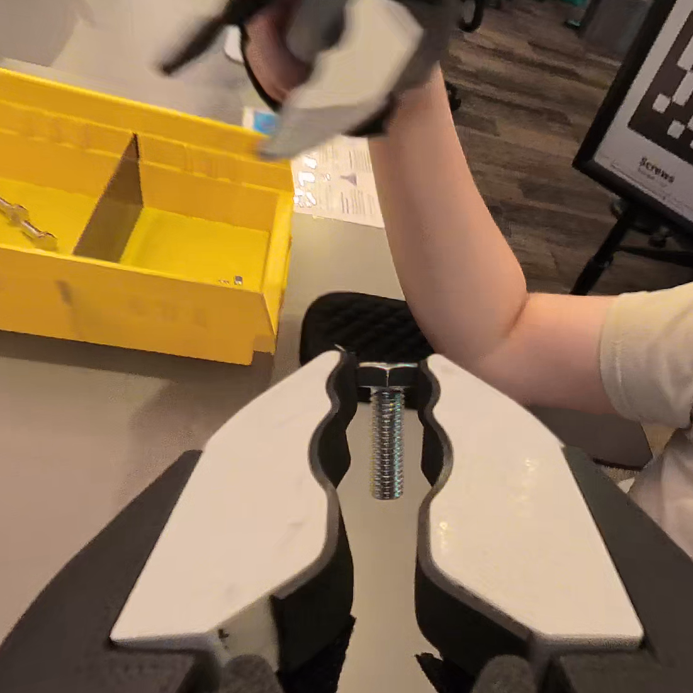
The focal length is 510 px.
distance from camera to the spot at pixel (583,653) ... 5.6cm
the spot at pixel (478,444) depth estimate ... 9.2cm
d_depth(the spot at pixel (547,208), the spot at pixel (633,517)) ... 211.7cm
the spot at pixel (99,408) depth from viewpoint ... 40.5cm
the spot at pixel (474,629) range from camera ... 6.3cm
